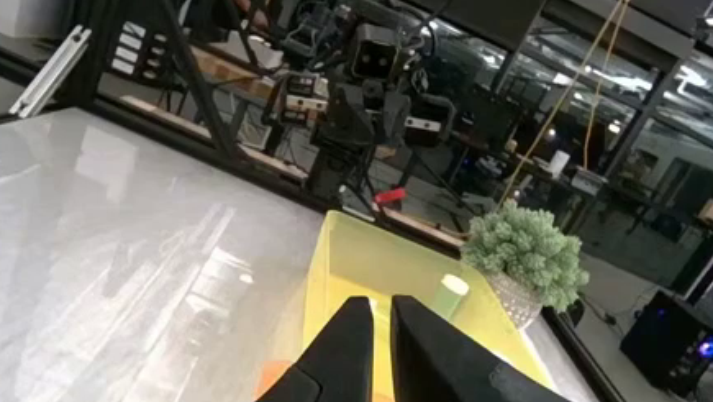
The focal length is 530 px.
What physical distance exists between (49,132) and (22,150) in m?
0.086

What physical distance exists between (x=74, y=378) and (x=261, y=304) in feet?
0.638

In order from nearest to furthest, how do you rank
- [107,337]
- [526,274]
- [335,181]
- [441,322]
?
1. [441,322]
2. [107,337]
3. [526,274]
4. [335,181]

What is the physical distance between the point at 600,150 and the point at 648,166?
14.85 inches

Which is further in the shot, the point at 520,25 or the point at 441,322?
the point at 520,25

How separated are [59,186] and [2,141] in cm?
10.6

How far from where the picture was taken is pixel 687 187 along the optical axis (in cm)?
387.2

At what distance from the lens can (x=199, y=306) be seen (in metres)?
0.444

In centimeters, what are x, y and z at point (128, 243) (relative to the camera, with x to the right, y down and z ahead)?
(-21.4, 4.0, 48.8)

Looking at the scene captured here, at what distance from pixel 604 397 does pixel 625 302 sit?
376.2cm

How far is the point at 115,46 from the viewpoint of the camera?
0.796 meters

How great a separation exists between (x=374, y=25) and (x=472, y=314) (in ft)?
1.143

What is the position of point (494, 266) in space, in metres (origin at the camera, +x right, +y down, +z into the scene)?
(0.163, 0.078, 0.629)

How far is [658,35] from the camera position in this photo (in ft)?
12.042

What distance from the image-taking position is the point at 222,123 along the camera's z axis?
2.553ft

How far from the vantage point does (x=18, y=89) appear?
0.767 meters

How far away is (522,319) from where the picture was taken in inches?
25.36

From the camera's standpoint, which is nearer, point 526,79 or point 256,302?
point 256,302

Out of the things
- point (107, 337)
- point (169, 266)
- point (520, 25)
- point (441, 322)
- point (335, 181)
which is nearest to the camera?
point (441, 322)

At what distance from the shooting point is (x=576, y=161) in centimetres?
381.4

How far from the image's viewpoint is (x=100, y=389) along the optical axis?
1.036 feet

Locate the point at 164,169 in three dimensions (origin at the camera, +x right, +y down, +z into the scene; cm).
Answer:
(-25.7, -4.1, 70.6)

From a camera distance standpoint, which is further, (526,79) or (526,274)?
(526,79)
